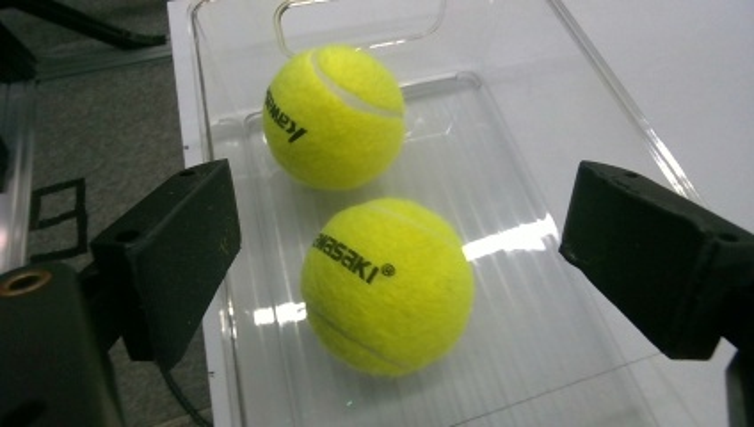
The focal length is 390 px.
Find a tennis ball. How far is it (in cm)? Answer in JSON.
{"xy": [386, 273], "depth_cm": 12.8}
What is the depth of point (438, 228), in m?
0.14
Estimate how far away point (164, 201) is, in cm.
7.5
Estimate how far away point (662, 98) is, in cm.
24.6
